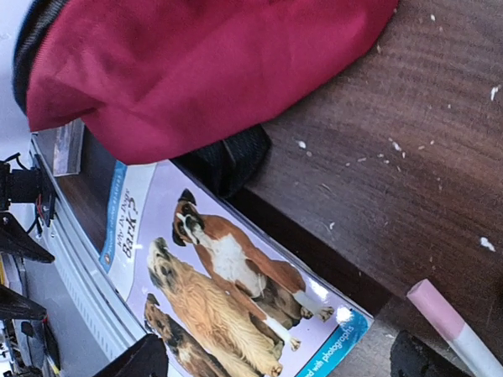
With respect to the fingers, the black strap located at (231, 160) is located on the left.
The approach depth from the fingertips to the black strap located at (231, 160) is about 10 centimeters.
Relative to the jaws, the side-to-side position of the pink-capped pen located at (458, 328) is 8 centimeters right.
